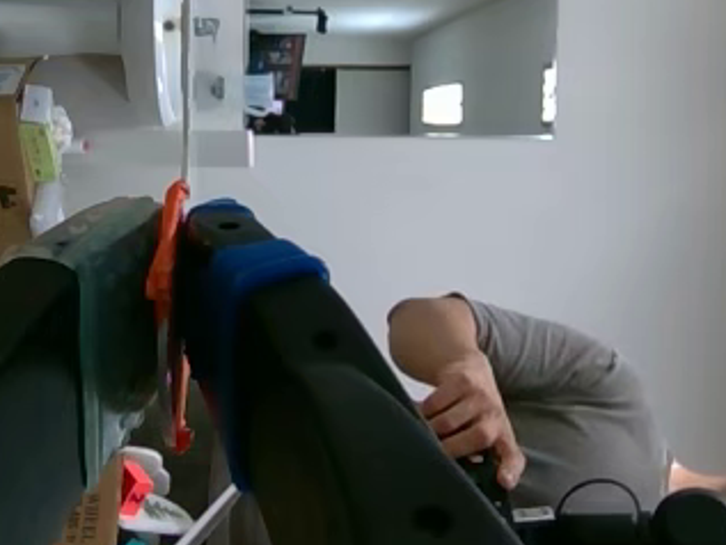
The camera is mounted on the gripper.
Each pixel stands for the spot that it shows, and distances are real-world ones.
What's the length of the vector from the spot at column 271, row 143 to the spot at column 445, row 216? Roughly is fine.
about 0.5m
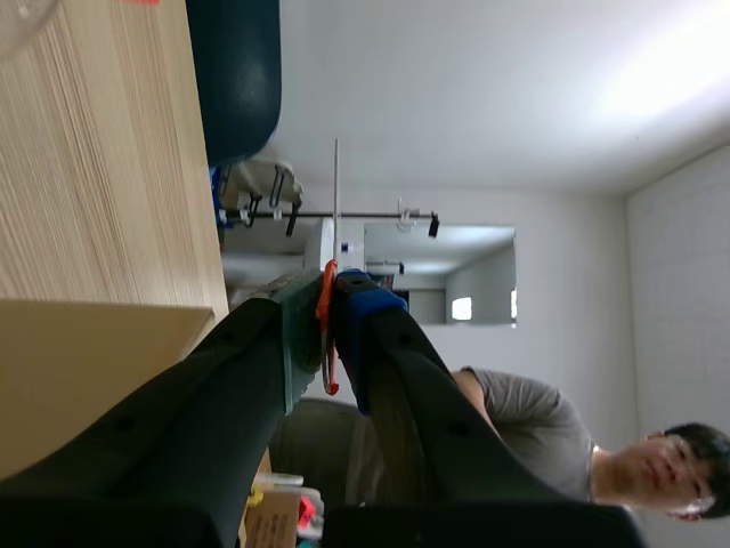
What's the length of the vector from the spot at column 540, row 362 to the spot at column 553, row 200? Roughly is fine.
about 0.9m
